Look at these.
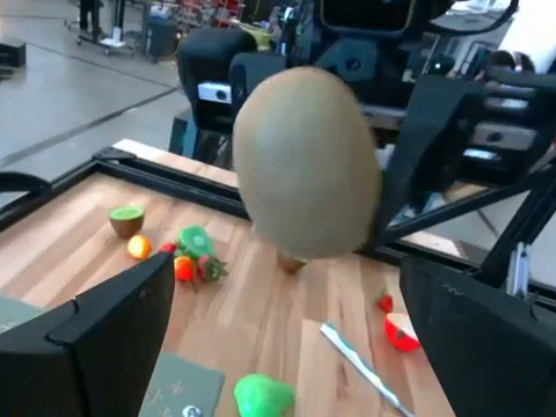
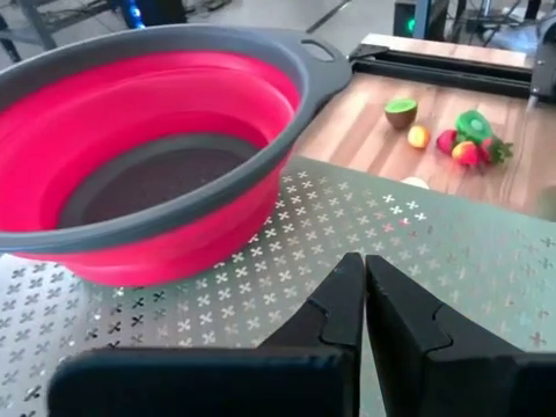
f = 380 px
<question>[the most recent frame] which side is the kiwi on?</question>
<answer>right</answer>
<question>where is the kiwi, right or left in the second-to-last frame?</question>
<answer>left</answer>
